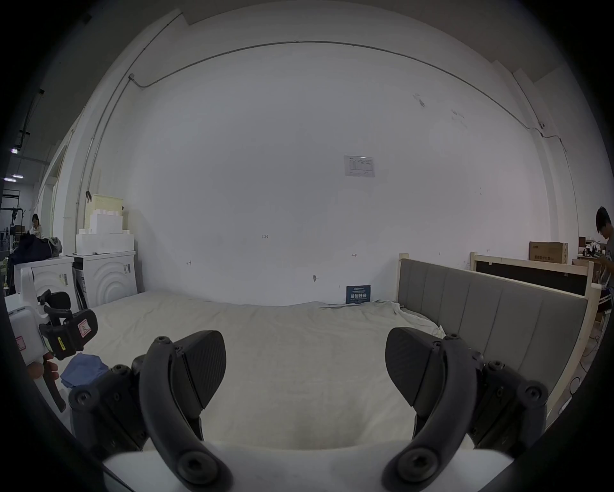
Which sits closer to the camera, the surface at [401, 134] or the surface at [410, 275], in this frame? Use a full sentence.
Answer: Comparing how far the surface at [401, 134] and the surface at [410, 275] are from the camera, the nearer is the surface at [410, 275].
Which is more close to camera, the surface at [175, 253] or the surface at [443, 284]? Use a full sentence.
Answer: The surface at [175, 253] and the surface at [443, 284] differ in depth, and the closer of them is the surface at [443, 284].
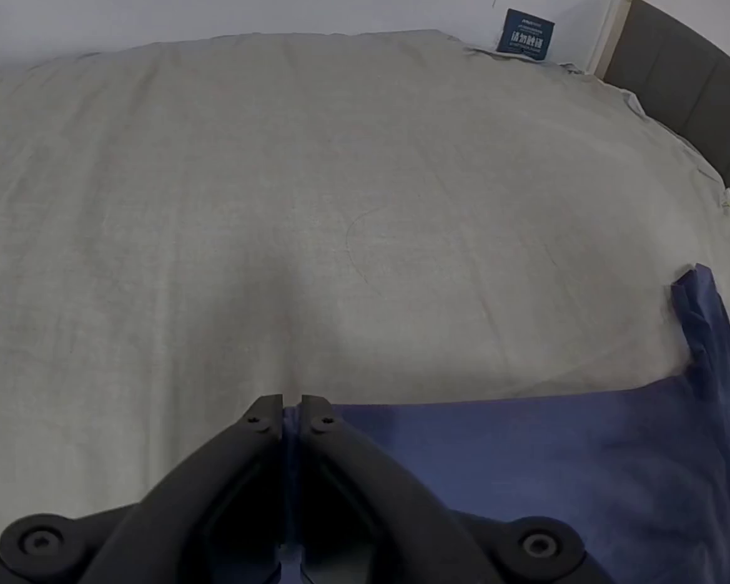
Which sits closer to the camera, the surface at [116, 105] or the surface at [241, 455], in this frame? Use a full sentence.
Answer: Comparing how far the surface at [116, 105] and the surface at [241, 455] are from the camera, the nearer is the surface at [241, 455].
Which is more close to camera, the surface at [382, 458] or the surface at [103, 453]? Use a full sentence.
Answer: The surface at [382, 458] and the surface at [103, 453] differ in depth, and the closer of them is the surface at [382, 458].
